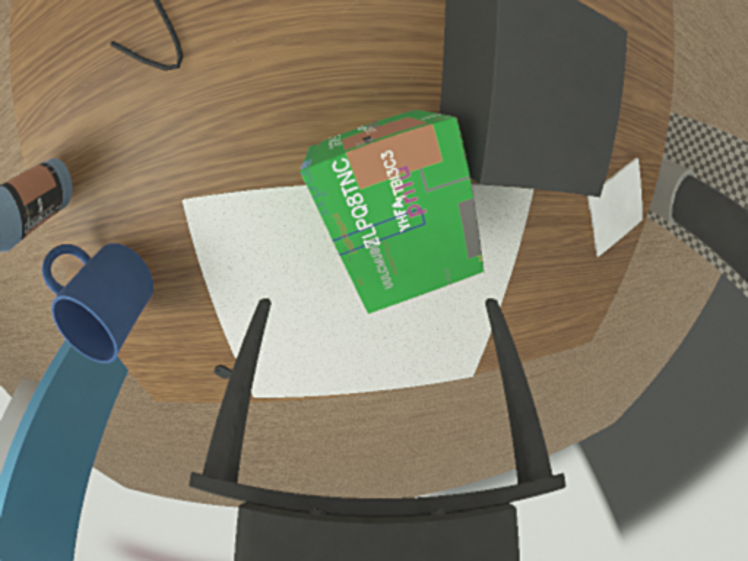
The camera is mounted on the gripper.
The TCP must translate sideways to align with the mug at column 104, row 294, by 22 cm left.
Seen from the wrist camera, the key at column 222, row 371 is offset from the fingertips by 19 cm left.
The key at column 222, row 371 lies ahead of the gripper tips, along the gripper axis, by 5 cm.
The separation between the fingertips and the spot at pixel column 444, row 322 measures 21 cm.
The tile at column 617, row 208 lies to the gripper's right.
